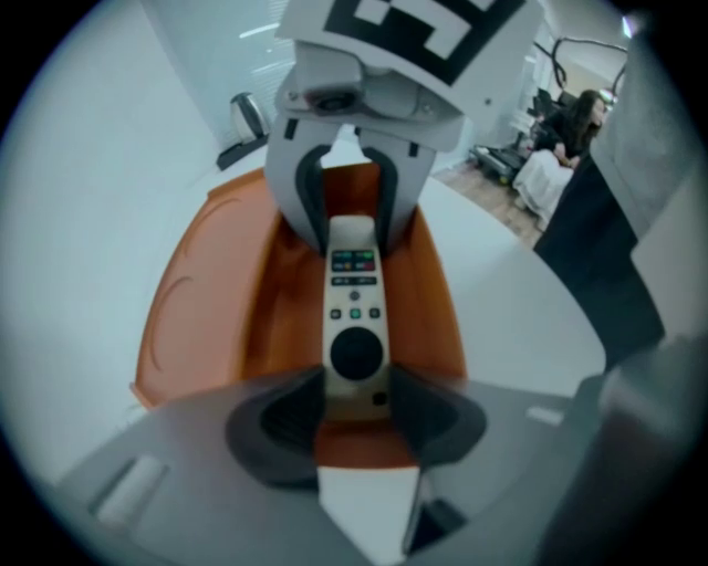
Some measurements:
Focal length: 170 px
Operator: How much more distant from the viewpoint is the point at (370, 244) than the point at (438, 264)? A rough figure will do.
Robot: ~0.05 metres
Operator: From where this photo was taken, how far away is the point at (211, 329)? A rough figure will do.
Robot: ~0.09 metres
Operator: How far away does the point at (375, 188) sit from the point where this was shot? A rough figure will do.
Robot: ~0.18 metres
Operator: What margin of depth does the point at (356, 237) have over the point at (389, 374)? A rough figure will do.
Robot: ~0.05 metres
Operator: Taking depth into account, what's the distance between the point at (417, 244) and the point at (389, 374)? A rough figure will do.
Robot: ~0.10 metres
Operator: Estimate the camera's range to the point at (417, 244). A rough figure will do.
Robot: ~0.13 metres
